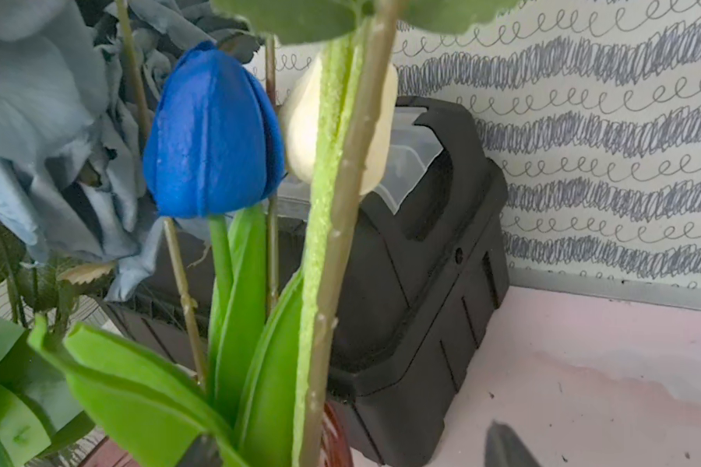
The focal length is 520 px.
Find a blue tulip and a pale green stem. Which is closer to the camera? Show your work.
Blue tulip: pixel (213, 139), depth: about 13.3 cm
Pale green stem: pixel (321, 317), depth: about 10.1 cm
Depths: 10.1 < 13.3
Closer to the camera: pale green stem
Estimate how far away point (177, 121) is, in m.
0.133
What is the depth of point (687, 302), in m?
0.402
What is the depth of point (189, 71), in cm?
13.5
